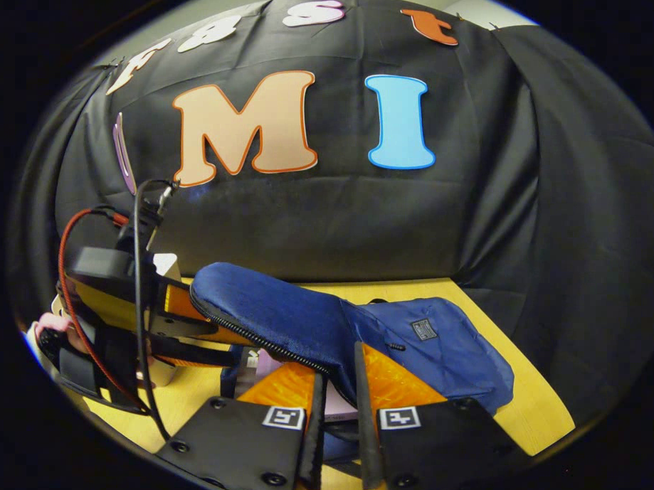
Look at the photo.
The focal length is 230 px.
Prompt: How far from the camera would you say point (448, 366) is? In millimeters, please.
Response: 239 mm

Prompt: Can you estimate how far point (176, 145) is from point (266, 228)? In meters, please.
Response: 0.387 m

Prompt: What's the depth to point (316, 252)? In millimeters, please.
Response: 608 mm

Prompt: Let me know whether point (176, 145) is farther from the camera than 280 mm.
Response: Yep

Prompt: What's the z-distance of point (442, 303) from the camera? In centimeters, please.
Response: 38.6 cm

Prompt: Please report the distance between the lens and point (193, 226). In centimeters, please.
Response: 58.1 cm

